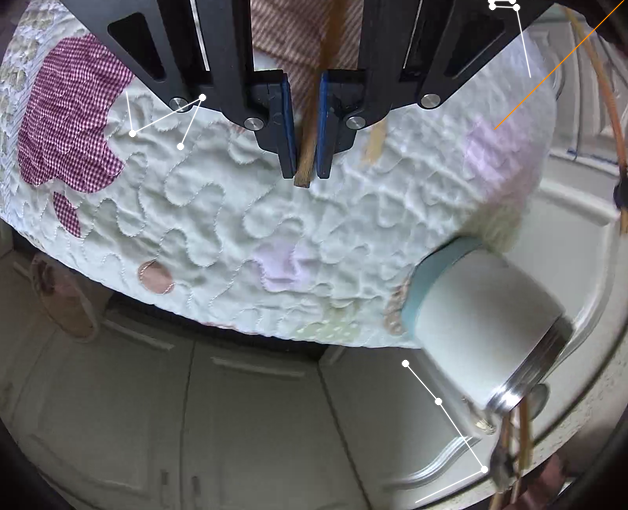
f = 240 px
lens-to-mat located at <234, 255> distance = 13.5 cm
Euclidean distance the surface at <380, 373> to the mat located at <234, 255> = 58.8 cm
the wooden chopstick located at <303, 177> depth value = 12.7 cm
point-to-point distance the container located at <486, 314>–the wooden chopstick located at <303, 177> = 13.7 cm
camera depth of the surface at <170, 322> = 69.4 cm
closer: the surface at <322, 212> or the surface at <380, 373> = the surface at <322, 212>
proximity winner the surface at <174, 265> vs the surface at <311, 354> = the surface at <174, 265>
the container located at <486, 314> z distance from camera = 11.4 cm
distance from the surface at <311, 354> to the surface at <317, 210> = 87.2 cm
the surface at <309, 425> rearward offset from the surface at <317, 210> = 41.3 cm
